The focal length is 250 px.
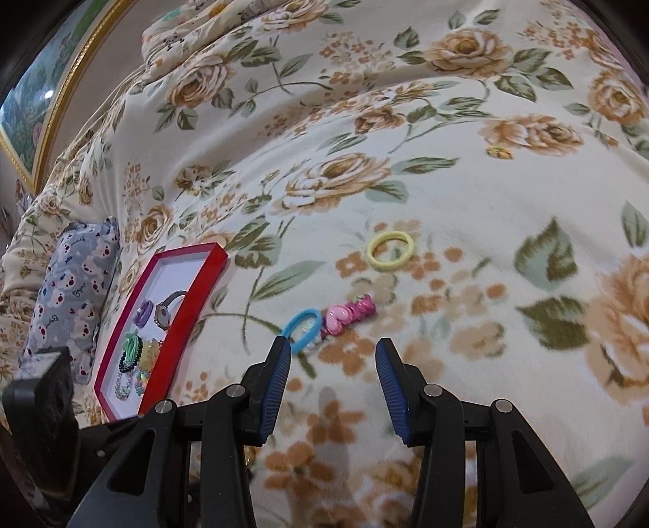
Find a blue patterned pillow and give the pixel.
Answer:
[70,284]

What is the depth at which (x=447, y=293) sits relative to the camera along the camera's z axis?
0.156 meters

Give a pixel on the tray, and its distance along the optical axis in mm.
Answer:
(185, 308), 258 mm

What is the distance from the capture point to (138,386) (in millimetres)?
234

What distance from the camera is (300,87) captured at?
39.4 cm

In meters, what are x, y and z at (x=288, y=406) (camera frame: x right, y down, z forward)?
(-0.029, 0.089, 0.156)

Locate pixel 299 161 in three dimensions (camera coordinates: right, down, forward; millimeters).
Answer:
(-48, -192, 376)

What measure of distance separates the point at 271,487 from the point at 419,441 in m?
0.117

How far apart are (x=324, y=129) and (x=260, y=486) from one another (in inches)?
19.44

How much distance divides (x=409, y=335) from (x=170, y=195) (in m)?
0.648

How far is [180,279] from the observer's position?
345 millimetres

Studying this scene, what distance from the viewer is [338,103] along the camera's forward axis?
1.352 feet

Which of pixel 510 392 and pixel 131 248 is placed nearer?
pixel 510 392

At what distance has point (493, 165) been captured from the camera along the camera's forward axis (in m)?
0.194

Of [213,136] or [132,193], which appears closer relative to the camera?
[213,136]

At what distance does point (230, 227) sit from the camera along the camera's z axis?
1.204ft

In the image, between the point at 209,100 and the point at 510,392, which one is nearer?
the point at 510,392

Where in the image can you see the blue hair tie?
(302, 329)

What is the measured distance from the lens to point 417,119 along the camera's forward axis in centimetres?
30.5

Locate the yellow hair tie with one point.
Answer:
(390, 249)

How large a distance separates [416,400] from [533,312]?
0.352 ft
